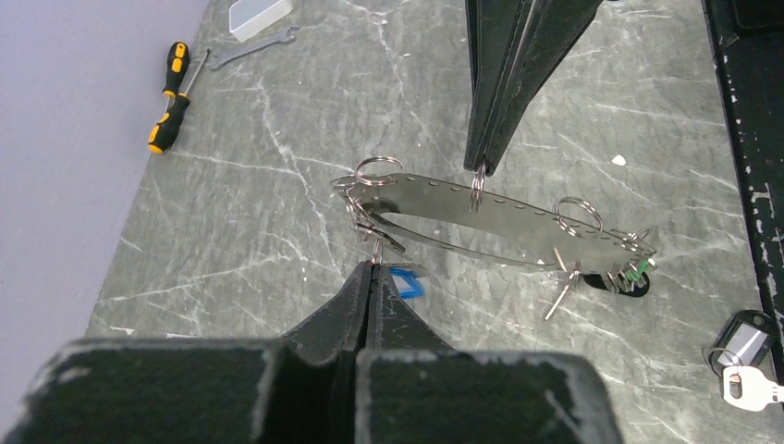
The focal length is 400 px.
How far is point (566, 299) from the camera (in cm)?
30.2
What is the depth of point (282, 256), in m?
0.433
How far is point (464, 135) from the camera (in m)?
0.393
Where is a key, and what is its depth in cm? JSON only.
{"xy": [750, 390], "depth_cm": 23.9}
